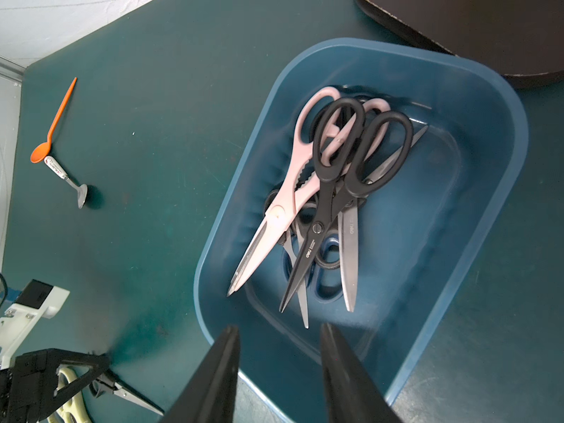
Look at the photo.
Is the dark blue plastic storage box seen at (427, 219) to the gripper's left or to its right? Right.
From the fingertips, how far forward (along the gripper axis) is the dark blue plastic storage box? 10.7 cm.
